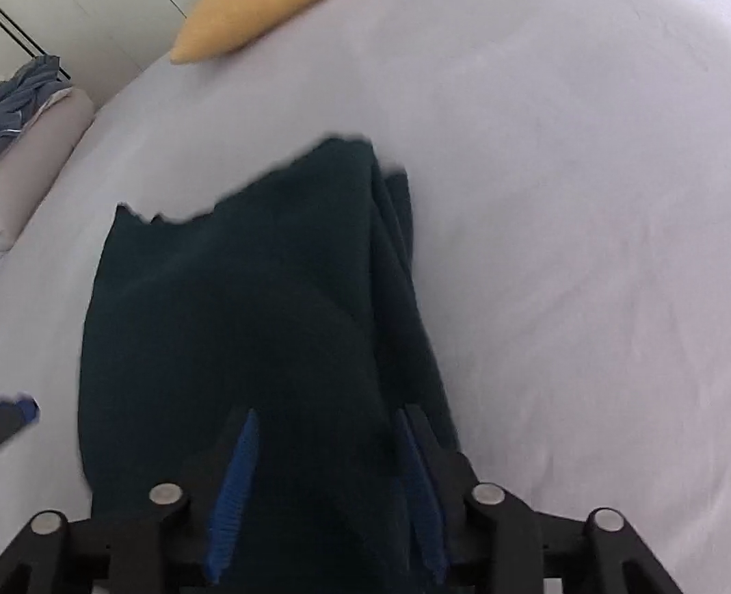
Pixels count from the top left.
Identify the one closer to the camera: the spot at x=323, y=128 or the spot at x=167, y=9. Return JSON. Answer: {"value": "spot at x=323, y=128"}
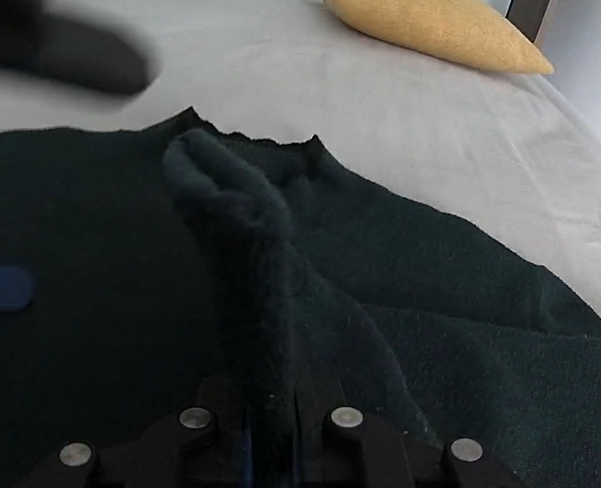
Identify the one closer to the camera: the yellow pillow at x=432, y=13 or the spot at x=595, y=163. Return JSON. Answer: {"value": "spot at x=595, y=163"}
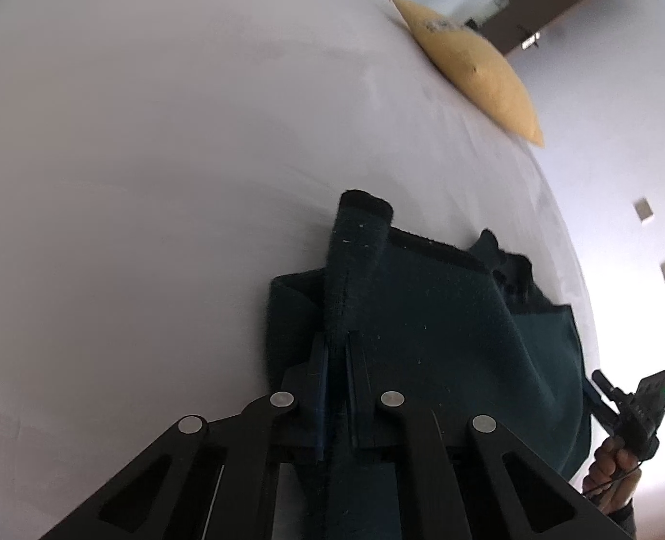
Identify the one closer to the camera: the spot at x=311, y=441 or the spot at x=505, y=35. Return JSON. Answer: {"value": "spot at x=311, y=441"}
